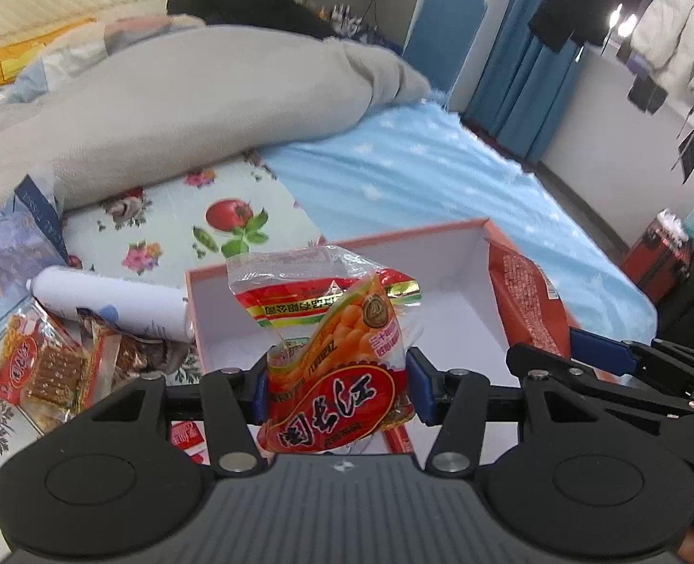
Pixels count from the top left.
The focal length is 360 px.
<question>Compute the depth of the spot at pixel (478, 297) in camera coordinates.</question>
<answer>~44.6 cm</answer>
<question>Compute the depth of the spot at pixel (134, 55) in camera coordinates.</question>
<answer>~55.7 cm</answer>
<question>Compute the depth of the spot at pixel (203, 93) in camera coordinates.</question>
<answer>~53.8 cm</answer>
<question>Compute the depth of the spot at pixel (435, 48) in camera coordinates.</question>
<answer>~144.0 cm</answer>
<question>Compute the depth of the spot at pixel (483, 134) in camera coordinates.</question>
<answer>~217.6 cm</answer>
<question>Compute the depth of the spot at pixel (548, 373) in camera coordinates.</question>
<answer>~10.0 cm</answer>
